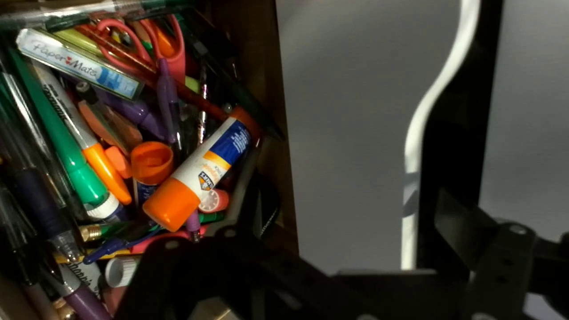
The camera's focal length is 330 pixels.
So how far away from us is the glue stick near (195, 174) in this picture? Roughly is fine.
approximately 9 in

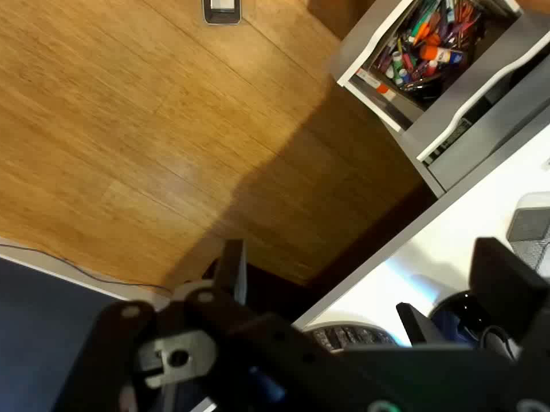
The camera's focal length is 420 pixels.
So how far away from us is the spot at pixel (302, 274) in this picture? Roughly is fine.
approximately 68 in

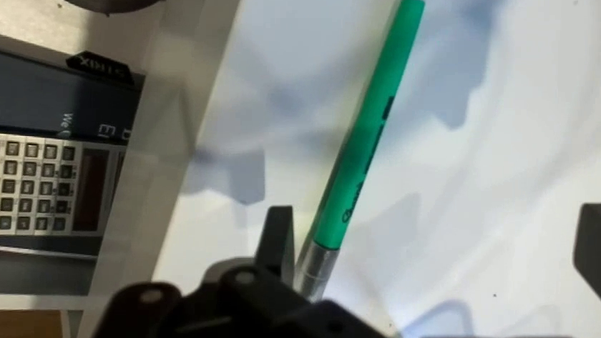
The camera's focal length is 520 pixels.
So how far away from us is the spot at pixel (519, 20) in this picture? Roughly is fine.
approximately 8 in

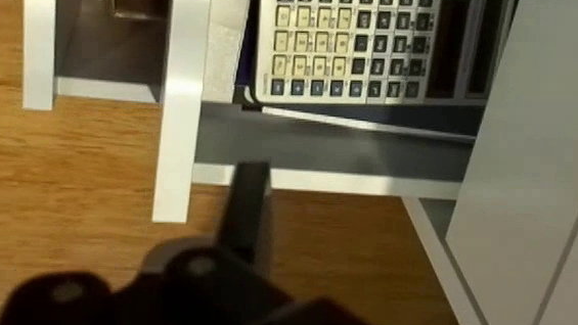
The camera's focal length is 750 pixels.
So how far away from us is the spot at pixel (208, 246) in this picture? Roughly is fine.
approximately 5 in

